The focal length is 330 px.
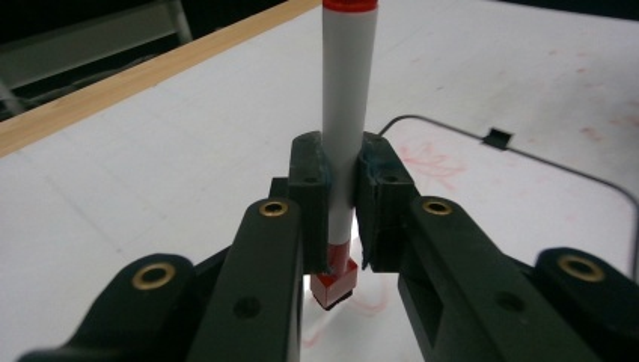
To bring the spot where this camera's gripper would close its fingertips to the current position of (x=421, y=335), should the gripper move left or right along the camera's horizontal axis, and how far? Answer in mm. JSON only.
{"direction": "right", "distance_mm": 19}

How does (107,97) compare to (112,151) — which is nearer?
(112,151)

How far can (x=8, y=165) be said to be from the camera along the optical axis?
24.2cm

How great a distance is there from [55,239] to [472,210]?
24.9 cm

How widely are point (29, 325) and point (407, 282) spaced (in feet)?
0.606

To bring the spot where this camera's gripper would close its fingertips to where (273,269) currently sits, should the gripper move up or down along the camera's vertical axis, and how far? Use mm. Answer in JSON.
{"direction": "down", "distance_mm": 21}

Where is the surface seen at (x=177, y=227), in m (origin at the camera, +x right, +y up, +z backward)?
(-0.086, -0.028, -0.197)

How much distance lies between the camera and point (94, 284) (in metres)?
0.172

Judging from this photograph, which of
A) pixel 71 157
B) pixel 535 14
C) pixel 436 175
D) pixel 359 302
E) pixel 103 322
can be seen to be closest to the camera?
pixel 103 322

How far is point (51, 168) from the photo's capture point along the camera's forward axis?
23.8 centimetres

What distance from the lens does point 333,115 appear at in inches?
3.35

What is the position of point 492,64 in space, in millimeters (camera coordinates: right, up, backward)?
(172, 117, -324)

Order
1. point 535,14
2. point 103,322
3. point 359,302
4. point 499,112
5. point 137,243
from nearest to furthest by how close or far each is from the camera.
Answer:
1. point 103,322
2. point 359,302
3. point 137,243
4. point 499,112
5. point 535,14

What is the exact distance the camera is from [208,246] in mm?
186

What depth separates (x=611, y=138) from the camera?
0.240 m

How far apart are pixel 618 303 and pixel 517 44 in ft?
1.252

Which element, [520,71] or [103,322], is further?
[520,71]

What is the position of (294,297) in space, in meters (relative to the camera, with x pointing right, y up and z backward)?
(-0.004, -0.020, -0.056)

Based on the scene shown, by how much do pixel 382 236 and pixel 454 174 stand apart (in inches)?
5.81

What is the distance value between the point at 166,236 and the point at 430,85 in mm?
252

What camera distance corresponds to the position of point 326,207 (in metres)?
0.082

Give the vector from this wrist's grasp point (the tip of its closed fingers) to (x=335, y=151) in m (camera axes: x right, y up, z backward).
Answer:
(0.000, 0.004, 0.016)

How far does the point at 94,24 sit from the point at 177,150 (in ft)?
4.740

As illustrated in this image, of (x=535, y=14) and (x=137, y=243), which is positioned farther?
(x=535, y=14)

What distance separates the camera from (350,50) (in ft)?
0.244

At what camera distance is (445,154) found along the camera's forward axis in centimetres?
22.8

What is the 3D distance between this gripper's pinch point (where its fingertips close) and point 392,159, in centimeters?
2.1
